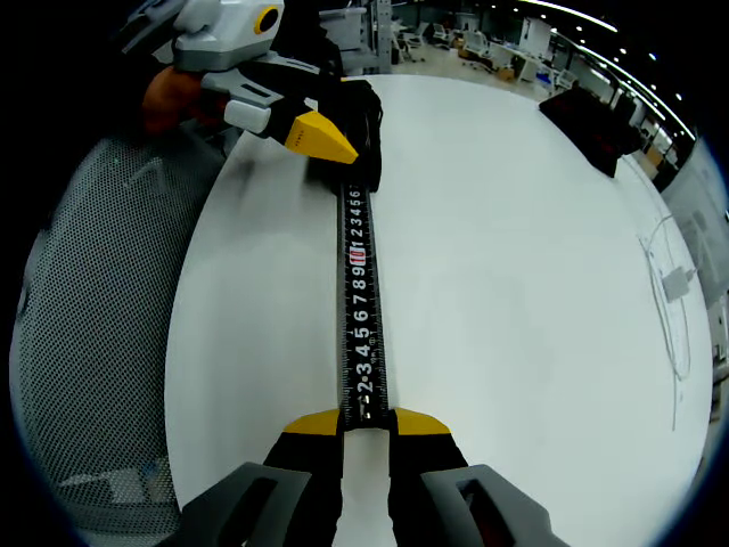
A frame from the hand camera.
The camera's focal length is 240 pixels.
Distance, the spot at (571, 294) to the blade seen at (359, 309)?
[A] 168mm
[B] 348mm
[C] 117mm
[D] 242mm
A
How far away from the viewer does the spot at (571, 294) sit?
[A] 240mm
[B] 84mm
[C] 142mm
C
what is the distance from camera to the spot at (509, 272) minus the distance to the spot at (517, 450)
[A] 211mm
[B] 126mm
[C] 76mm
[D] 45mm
D
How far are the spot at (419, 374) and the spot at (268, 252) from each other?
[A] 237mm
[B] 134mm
B
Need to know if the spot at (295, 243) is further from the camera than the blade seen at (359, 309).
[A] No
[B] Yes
B
